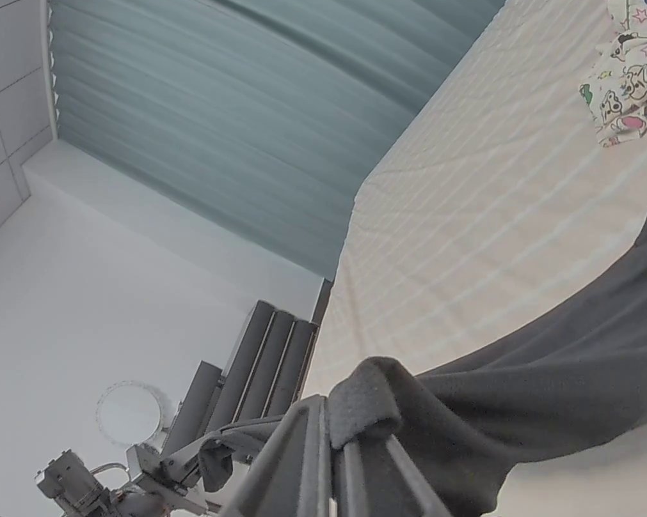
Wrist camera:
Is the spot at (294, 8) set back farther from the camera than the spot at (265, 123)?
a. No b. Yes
a

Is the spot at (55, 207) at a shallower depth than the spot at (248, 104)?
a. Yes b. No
b

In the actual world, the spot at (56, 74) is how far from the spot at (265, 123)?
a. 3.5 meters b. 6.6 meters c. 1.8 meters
c

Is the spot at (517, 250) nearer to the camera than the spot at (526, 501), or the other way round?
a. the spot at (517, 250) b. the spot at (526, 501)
b

